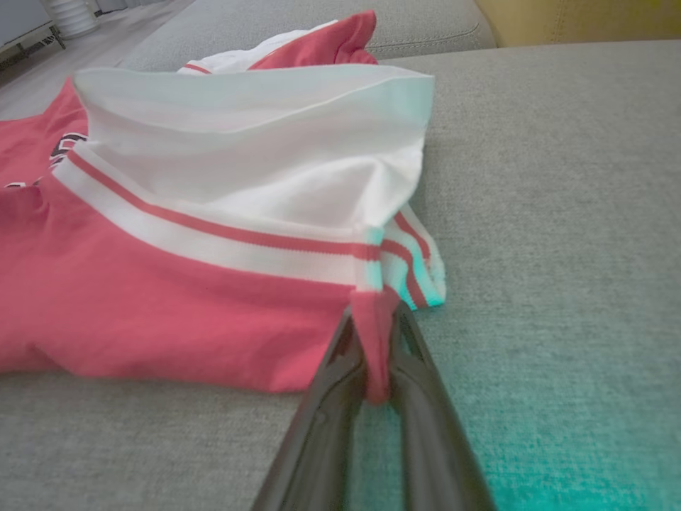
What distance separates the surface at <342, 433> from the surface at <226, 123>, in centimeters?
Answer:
11.9 cm
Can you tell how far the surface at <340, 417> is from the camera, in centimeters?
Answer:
6.7 cm
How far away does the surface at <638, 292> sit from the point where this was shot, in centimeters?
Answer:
9.2 cm
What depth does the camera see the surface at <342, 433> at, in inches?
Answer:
2.5 in
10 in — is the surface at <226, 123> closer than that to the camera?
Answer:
Yes
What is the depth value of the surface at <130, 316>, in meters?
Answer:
0.107 m
